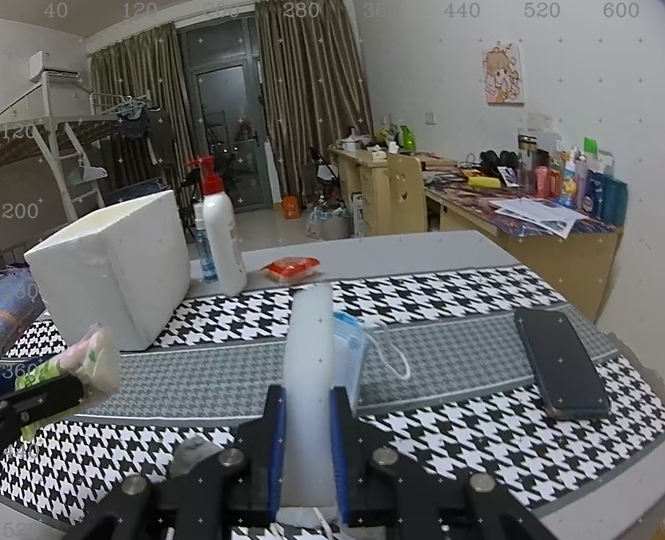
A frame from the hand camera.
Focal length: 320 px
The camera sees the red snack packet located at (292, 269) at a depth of 18 inches.
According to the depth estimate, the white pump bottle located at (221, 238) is 16 inches from the camera.
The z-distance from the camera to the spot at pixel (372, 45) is 112 inches.
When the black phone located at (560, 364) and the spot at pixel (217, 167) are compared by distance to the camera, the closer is the black phone located at (560, 364).
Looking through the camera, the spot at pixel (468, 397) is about 10 inches away.
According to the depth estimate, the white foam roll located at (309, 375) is 5 inches from the camera.
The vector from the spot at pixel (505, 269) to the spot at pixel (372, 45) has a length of 134 inches.
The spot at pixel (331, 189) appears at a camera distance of 125 inches.
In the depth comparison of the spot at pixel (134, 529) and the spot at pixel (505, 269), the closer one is the spot at pixel (134, 529).
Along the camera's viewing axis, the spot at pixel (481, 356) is 12 inches out.
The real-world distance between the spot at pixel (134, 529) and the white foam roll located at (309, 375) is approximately 3 inches.
